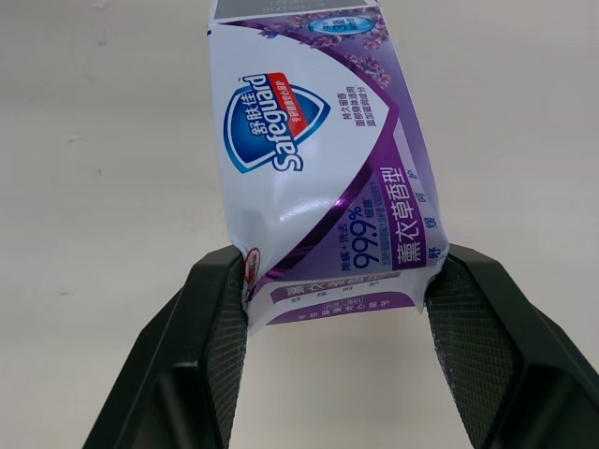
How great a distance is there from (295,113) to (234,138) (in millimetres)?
17

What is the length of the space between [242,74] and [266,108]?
0.058ft

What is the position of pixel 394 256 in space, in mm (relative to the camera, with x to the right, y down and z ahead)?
(20, 7, 78)

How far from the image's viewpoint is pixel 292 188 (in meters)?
0.08

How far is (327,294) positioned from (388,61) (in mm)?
72

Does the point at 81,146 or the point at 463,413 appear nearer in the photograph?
the point at 463,413

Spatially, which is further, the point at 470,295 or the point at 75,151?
the point at 75,151

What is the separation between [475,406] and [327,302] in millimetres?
38

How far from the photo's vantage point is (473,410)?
0.07 metres

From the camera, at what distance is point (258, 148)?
9.1 cm

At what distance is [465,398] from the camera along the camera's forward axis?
0.08 metres

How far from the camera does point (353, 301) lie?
9.3 cm

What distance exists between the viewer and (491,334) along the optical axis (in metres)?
0.07

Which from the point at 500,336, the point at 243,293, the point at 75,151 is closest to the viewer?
the point at 500,336

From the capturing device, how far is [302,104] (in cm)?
9.8

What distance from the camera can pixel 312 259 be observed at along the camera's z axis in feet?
0.26

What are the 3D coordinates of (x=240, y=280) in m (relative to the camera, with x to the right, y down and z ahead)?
(-0.014, 0.012, 0.084)

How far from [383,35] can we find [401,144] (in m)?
0.05

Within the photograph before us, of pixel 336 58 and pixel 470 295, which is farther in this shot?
pixel 336 58

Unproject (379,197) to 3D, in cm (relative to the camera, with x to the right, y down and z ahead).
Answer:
(1.7, -0.6, 8.0)

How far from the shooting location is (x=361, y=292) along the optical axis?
0.09 metres

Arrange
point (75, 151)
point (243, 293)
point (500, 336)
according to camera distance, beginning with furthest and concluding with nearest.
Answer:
point (75, 151) > point (243, 293) > point (500, 336)

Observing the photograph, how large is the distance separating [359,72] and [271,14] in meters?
0.04
